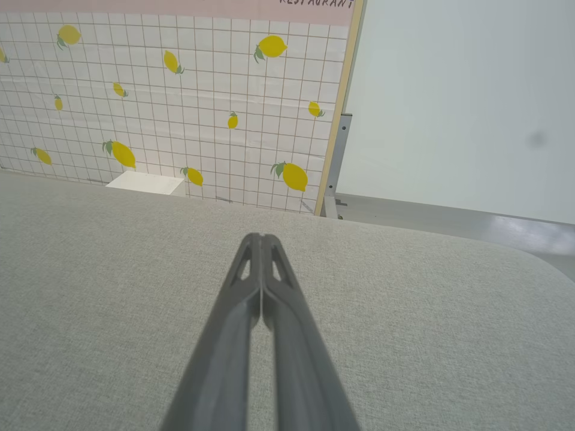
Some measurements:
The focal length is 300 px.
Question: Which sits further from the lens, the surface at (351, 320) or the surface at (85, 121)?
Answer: the surface at (85, 121)

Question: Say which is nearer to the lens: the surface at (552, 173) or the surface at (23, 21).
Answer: the surface at (23, 21)

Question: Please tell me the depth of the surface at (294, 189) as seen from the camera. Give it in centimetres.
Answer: approx. 91.4 centimeters

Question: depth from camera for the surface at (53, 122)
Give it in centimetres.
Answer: approx. 86.8 centimeters

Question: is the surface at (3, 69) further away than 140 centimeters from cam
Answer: no

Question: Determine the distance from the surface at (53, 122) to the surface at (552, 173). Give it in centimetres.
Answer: approx. 161.3 centimeters

